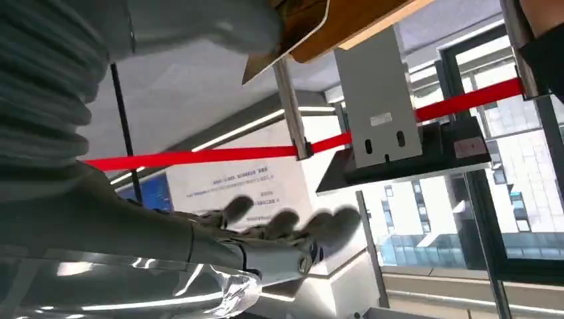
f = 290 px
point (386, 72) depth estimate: 0.89 m
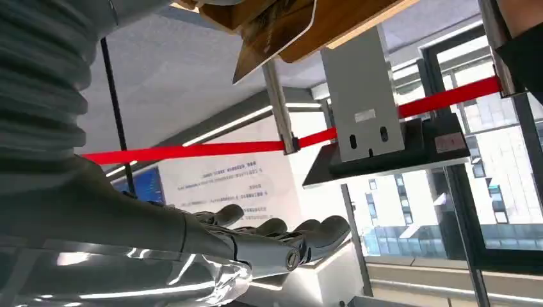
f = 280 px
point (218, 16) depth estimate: 0.15 m
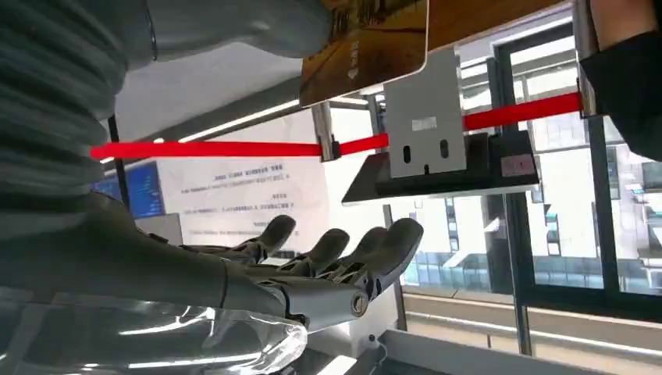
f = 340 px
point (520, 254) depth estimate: 3.10 m
